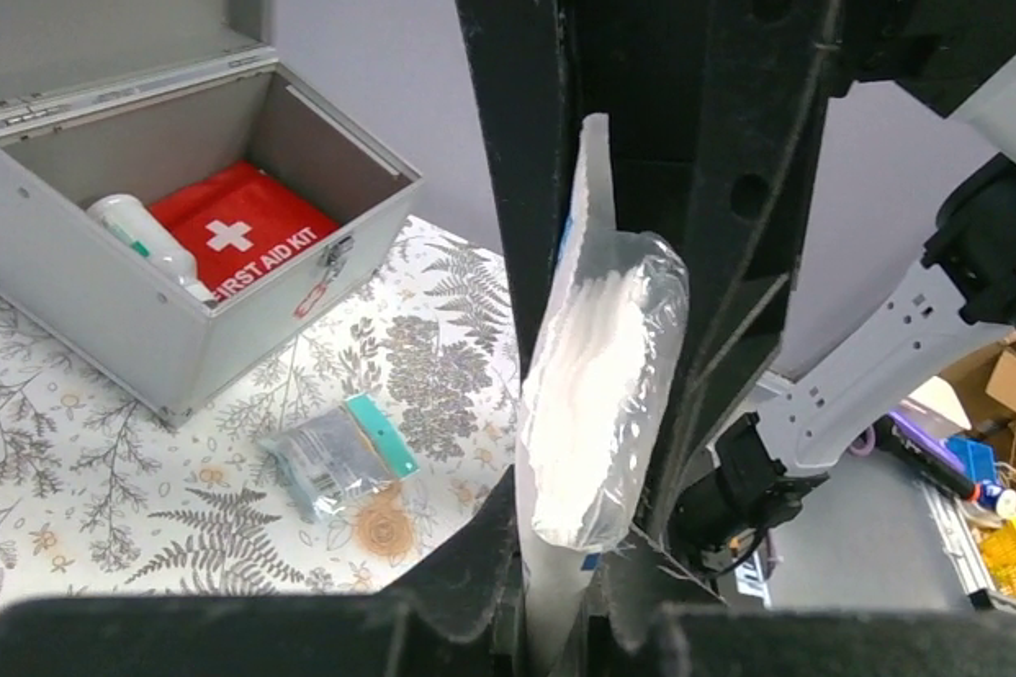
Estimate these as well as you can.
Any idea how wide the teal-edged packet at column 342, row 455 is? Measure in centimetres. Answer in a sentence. The width of the teal-edged packet at column 342, row 455 is 7.0 centimetres.
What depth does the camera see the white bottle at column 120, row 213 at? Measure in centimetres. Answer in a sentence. The range from the camera to the white bottle at column 120, row 213 is 48.0 centimetres.
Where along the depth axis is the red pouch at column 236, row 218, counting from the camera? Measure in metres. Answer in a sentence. The distance between the lens and the red pouch at column 236, row 218 is 0.564 metres.
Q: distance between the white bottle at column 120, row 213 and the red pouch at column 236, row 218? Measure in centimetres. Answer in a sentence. Measured point to point, the white bottle at column 120, row 213 and the red pouch at column 236, row 218 are 9.5 centimetres apart.
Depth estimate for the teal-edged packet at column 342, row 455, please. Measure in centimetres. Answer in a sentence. The teal-edged packet at column 342, row 455 has a depth from the camera of 51.0 centimetres.
